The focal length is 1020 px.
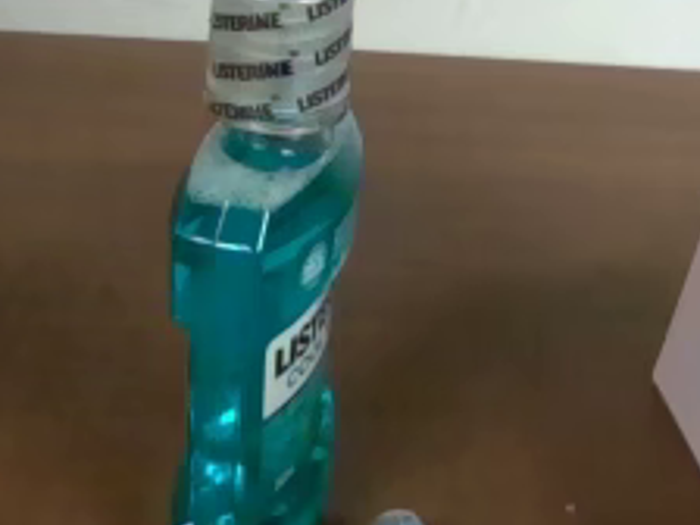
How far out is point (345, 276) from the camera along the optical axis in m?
0.43

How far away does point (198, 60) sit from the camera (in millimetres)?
588

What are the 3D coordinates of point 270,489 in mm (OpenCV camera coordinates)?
(-21, 59, 271)

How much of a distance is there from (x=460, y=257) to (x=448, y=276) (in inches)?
0.63

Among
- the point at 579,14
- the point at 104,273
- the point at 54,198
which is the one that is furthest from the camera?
the point at 579,14

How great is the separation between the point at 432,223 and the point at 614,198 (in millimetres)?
101

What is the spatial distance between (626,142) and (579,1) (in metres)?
0.11

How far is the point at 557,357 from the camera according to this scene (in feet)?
1.30

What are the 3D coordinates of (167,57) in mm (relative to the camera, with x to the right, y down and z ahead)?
(-107, -120, 589)

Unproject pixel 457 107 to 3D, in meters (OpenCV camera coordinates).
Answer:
(0.061, -0.088, 0.573)

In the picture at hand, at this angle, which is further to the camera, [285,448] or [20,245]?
[20,245]

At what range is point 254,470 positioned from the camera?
260mm

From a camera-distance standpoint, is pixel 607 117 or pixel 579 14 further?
pixel 579 14

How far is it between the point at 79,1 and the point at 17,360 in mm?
302

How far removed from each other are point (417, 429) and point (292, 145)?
0.526ft

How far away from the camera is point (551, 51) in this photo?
25.04 inches

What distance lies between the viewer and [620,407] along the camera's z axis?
0.38 metres

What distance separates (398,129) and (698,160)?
0.535 feet

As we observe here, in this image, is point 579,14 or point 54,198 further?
point 579,14

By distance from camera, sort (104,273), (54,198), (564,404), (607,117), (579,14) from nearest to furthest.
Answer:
(564,404) → (104,273) → (54,198) → (607,117) → (579,14)

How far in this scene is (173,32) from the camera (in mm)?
611

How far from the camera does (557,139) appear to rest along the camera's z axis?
0.55 meters

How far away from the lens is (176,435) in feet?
1.12
